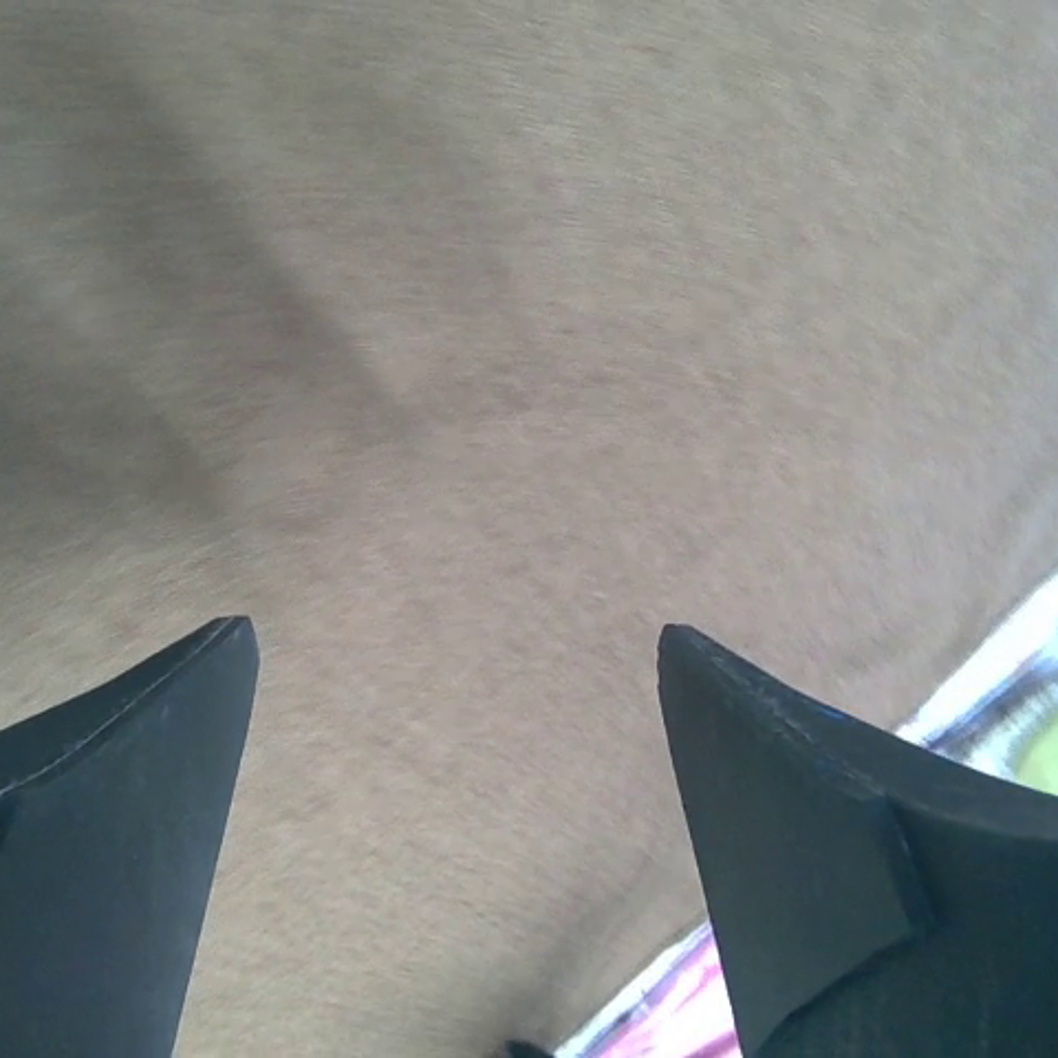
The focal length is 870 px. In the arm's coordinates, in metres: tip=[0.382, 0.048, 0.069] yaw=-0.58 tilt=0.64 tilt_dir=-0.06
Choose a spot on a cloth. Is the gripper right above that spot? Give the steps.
Cloth: at (466, 342)
Where the gripper would land: (326, 510)
Error right in the image ≈ 0.034 m
Error up in the image ≈ 0.032 m
Image right, in the arm's axes = (cos(yaw), sin(yaw)) = (cos(-0.58), sin(-0.58)) = (0.836, -0.548)
Image up, in the arm's axes = (-sin(yaw), cos(yaw)) = (0.548, 0.836)
Move = error right * image right + error up * image up = 0.034 * (0.836, -0.548) + 0.032 * (0.548, 0.836) = (0.046, 0.008) m
Goal = tip + move = (0.382, 0.048) + (0.046, 0.008) = (0.428, 0.056) m
Length of the move = sqrt(0.046^2 + 0.008^2) = 0.047 m
Lined up (within 0.02 m)? 0.047 >= 0.02, so no
